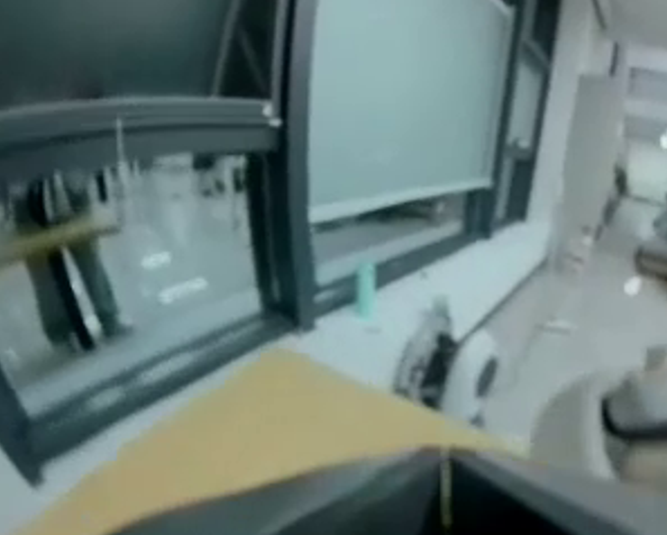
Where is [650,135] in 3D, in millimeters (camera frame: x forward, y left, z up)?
(3424, -4546, 2119)

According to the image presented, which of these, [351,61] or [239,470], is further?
[351,61]

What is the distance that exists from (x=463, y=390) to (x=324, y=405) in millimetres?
814

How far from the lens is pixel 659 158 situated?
3.396m

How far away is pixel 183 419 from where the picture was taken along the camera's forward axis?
42.9 centimetres

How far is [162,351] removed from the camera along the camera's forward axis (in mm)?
1073

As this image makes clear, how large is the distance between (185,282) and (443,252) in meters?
1.307

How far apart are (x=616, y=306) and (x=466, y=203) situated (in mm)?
1325

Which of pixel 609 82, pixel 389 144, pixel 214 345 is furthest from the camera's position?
pixel 609 82

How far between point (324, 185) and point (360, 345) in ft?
1.882

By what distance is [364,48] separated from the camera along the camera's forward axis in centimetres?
114.6

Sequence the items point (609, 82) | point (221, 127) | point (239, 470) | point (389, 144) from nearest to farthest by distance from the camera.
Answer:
point (239, 470) → point (221, 127) → point (389, 144) → point (609, 82)

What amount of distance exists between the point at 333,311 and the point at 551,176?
2.134 meters

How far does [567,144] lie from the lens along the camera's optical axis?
213.8 cm

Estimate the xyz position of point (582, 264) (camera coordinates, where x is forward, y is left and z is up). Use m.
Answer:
(2.208, -1.963, 0.042)

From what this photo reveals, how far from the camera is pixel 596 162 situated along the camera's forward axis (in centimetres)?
201.0

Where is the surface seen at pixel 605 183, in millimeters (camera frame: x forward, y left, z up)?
(1992, -2021, 692)

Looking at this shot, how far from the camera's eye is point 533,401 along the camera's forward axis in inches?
48.09

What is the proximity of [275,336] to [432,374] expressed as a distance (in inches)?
23.06

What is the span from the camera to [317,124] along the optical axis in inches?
44.54

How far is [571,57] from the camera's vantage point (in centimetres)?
195.6

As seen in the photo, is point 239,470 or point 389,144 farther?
point 389,144
